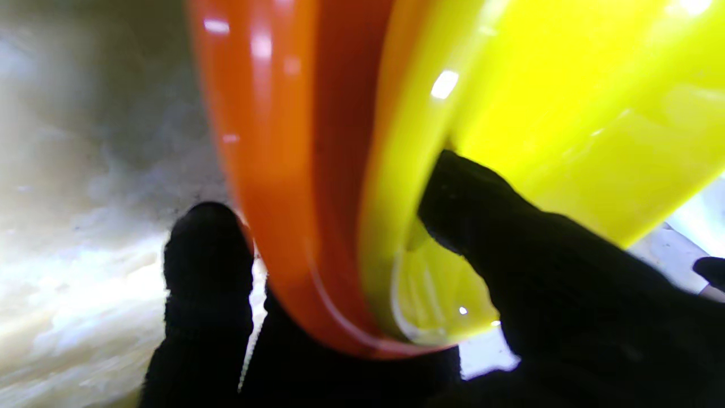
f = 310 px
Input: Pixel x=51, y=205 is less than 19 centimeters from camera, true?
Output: yes
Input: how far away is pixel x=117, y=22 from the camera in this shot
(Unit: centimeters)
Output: 6.3 centimeters or so.
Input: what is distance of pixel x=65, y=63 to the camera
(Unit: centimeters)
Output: The camera is 6.3 centimeters from pixel x=65, y=63.
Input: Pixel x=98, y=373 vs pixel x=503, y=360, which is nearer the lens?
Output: Pixel x=98, y=373 is nearer.
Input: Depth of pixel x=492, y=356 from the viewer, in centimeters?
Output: 57.9 centimeters, roughly.
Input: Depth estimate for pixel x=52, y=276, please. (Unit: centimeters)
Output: 10.3 centimeters or so.
